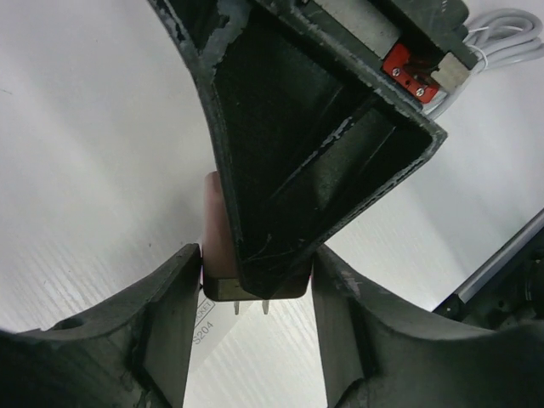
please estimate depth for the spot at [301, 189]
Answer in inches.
~4.4 inches.
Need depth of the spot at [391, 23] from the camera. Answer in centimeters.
~9.0 centimeters.
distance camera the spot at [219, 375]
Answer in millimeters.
~247 millimeters.
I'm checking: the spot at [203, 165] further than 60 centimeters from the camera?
Nope.
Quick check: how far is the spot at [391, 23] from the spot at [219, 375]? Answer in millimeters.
~234 millimeters.
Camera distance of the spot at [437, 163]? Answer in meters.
~0.314 meters.
